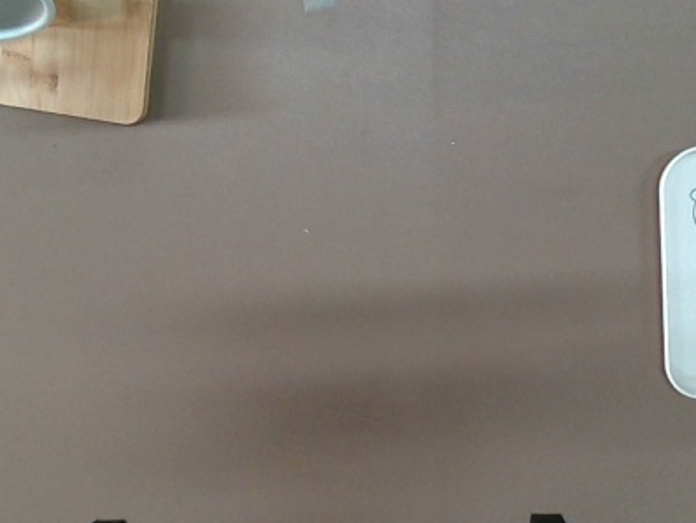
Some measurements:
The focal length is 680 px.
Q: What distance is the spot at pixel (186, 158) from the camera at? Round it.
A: Depth: 57 centimetres.
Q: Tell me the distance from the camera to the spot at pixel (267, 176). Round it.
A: It's roughly 57 centimetres from the lens.
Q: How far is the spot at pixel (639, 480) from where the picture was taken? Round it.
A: The camera is 60 centimetres from the spot at pixel (639, 480).
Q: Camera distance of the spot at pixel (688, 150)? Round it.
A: Maybe 55 centimetres.
